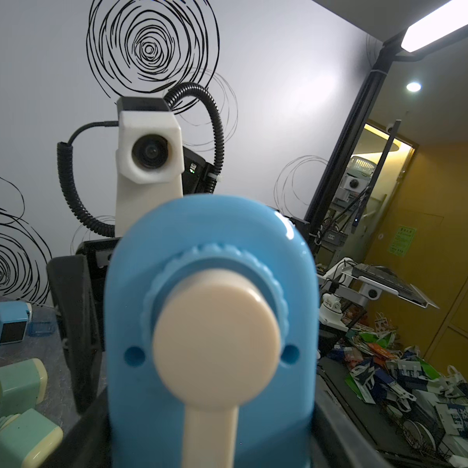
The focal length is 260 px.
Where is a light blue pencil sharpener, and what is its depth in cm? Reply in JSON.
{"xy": [213, 286], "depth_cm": 5.8}
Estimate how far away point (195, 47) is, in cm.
65.5
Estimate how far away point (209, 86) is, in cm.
67.8
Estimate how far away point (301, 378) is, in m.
0.073
